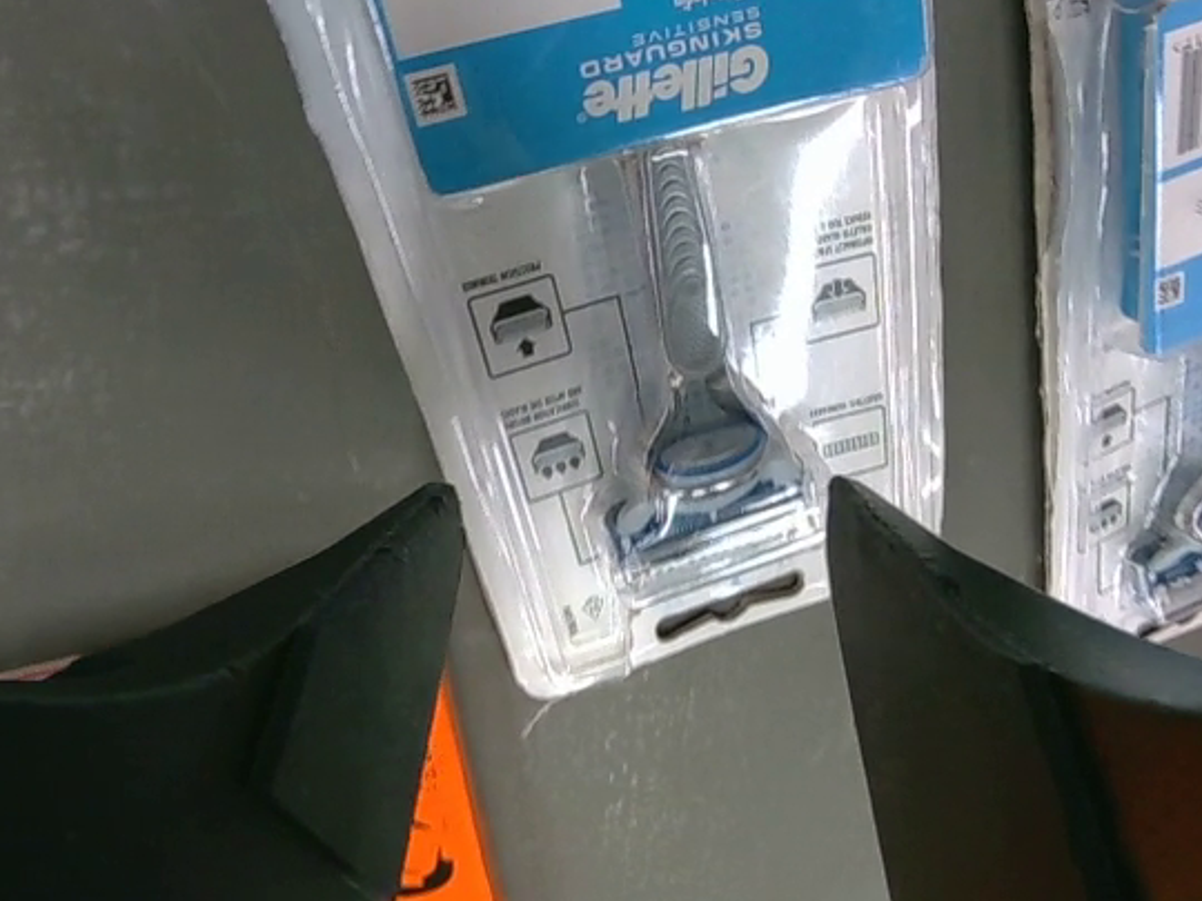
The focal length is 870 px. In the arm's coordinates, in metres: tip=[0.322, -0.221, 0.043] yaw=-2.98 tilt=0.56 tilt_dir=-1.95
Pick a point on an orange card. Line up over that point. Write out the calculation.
Orange card: pixel (448, 888)
Where the gripper would land: (600, 438)
Gap right in the picture ≈ -0.040 m
Gap up in the picture ≈ -0.092 m
Picture right, in the arm's axes = (cos(yaw), sin(yaw)) = (cos(-2.98), sin(-2.98)) = (-0.987, -0.161)
Picture up, in the arm's axes = (-sin(yaw), cos(yaw)) = (0.161, -0.987)
Move = gap right * picture right + gap up * picture up = -0.040 * (-0.987, -0.161) + (-0.092) * (0.161, -0.987) = (0.025, 0.097) m
Goal = tip + move = (0.322, -0.221) + (0.025, 0.097) = (0.347, -0.124) m
Distance to move = sqrt(0.025^2 + 0.097^2) = 0.100 m
Already lined up (within 0.02 m)? 0.100 >= 0.02, so no
